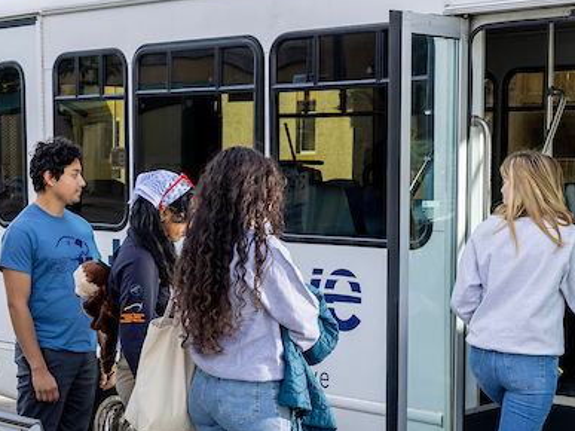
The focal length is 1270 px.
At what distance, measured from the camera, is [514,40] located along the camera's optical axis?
7246 mm

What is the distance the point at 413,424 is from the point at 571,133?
2580mm

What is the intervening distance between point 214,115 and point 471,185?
5.10 feet

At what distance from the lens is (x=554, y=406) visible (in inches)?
252

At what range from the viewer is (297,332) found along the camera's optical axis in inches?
169

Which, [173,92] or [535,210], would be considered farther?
[173,92]

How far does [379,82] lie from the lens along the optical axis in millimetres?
5916

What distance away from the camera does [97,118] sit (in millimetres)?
7384

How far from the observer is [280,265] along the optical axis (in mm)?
4286

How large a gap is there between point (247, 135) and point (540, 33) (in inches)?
72.1

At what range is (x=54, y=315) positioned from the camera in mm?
5510

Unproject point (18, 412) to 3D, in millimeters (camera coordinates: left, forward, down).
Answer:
(1206, 5690, 883)

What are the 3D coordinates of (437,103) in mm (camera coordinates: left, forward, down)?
(-654, 5565, -488)

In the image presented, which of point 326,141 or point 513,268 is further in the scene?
point 326,141

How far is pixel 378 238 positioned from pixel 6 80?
3.10 m

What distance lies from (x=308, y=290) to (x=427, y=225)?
145cm

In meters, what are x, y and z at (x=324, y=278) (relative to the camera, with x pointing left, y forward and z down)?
(-0.18, 6.21, 0.31)

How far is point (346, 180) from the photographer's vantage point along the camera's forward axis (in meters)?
6.07

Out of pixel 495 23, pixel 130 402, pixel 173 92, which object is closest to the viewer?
pixel 130 402

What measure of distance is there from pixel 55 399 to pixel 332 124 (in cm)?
186

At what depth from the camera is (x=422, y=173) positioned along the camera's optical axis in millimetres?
5577

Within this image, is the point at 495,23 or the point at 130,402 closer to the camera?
the point at 130,402

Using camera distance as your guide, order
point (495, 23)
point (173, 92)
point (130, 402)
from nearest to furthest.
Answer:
point (130, 402) < point (495, 23) < point (173, 92)
